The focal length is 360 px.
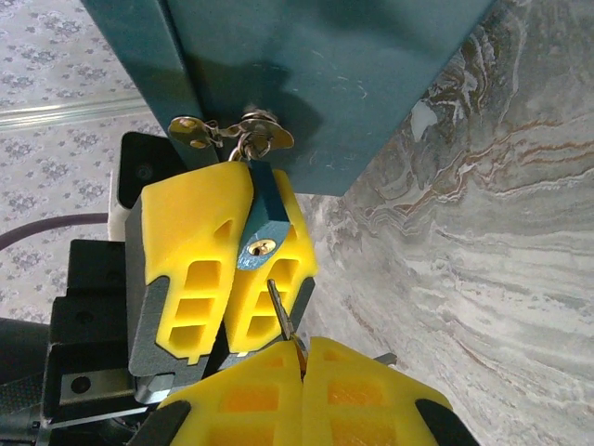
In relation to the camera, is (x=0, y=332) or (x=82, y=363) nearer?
(x=82, y=363)

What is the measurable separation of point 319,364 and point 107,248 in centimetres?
11.8

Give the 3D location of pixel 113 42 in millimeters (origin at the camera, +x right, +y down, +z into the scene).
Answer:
(-41, -40, 79)

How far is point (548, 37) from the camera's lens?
0.10m

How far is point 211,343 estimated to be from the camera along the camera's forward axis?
0.12 metres

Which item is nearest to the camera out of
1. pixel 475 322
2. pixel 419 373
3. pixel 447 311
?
pixel 475 322

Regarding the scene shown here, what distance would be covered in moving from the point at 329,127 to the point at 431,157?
0.07m

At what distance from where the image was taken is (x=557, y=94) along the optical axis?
10.2 cm

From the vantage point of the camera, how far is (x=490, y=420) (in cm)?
16.4

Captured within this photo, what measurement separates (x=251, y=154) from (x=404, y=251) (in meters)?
0.13

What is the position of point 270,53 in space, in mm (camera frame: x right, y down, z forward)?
(-7, -42, 88)

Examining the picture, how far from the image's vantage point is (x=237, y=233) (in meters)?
0.10

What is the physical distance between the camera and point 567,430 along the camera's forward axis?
0.12 metres

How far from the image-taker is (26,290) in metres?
0.68

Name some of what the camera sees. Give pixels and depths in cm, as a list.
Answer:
- key (281, 311): 10.8 cm
- keyhole (263, 247): 10.6 cm
- padlock (267, 223): 9.8 cm

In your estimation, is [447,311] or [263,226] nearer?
[263,226]

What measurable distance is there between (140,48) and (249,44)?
25 mm

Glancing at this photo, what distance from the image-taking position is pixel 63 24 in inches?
23.02
